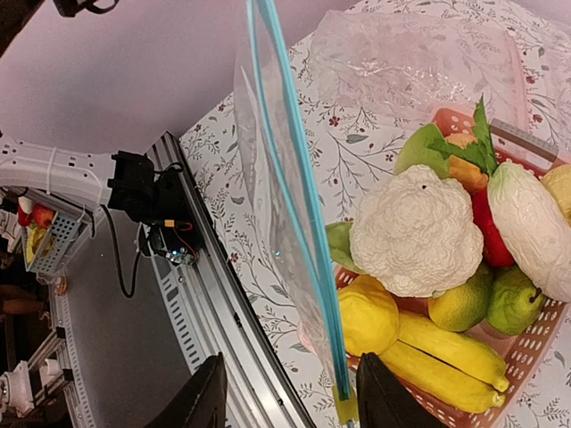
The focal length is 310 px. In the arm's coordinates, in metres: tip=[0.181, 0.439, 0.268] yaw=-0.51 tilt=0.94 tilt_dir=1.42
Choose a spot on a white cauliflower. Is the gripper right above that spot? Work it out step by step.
White cauliflower: pixel (415, 236)
Going straight down, the gripper lands at: (377, 345)
Error right in the image ≈ 0.043 m
Error up in the image ≈ 0.075 m
Image right, in the arm's axes = (cos(yaw), sin(yaw)) = (cos(-0.51), sin(-0.51)) = (0.873, -0.488)
Image up, in the arm's axes = (-sin(yaw), cos(yaw)) = (0.488, 0.873)
Move = error right * image right + error up * image up = 0.043 * (0.873, -0.488) + 0.075 * (0.488, 0.873) = (0.074, 0.044) m
Target = tip + move = (0.181, 0.439) + (0.074, 0.044) = (0.255, 0.483) m
Distance to move = sqrt(0.074^2 + 0.044^2) = 0.086 m
Lined up (within 0.02 m)? 0.086 >= 0.02, so no
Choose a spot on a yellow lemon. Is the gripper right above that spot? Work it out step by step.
Yellow lemon: pixel (369, 311)
Going straight down, the gripper lands at: (377, 345)
Error right in the image ≈ -0.004 m
Error up in the image ≈ 0.030 m
Image right, in the arm's axes = (cos(yaw), sin(yaw)) = (cos(-0.51), sin(-0.51)) = (0.873, -0.488)
Image up, in the arm's axes = (-sin(yaw), cos(yaw)) = (0.488, 0.873)
Move = error right * image right + error up * image up = -0.004 * (0.873, -0.488) + 0.030 * (0.488, 0.873) = (0.011, 0.028) m
Target = tip + move = (0.181, 0.439) + (0.011, 0.028) = (0.192, 0.467) m
Distance to move = sqrt(0.011^2 + 0.028^2) = 0.030 m
Lined up (within 0.02 m)? 0.030 >= 0.02, so no
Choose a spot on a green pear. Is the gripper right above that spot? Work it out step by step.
Green pear: pixel (516, 303)
Going straight down, the gripper lands at: (377, 345)
Error right in the image ≈ 0.125 m
Error up in the image ≈ 0.017 m
Image right, in the arm's axes = (cos(yaw), sin(yaw)) = (cos(-0.51), sin(-0.51)) = (0.873, -0.488)
Image up, in the arm's axes = (-sin(yaw), cos(yaw)) = (0.488, 0.873)
Move = error right * image right + error up * image up = 0.125 * (0.873, -0.488) + 0.017 * (0.488, 0.873) = (0.117, -0.046) m
Target = tip + move = (0.181, 0.439) + (0.117, -0.046) = (0.298, 0.393) m
Distance to move = sqrt(0.117^2 + (-0.046)^2) = 0.126 m
Lined up (within 0.02 m)? 0.126 >= 0.02, so no
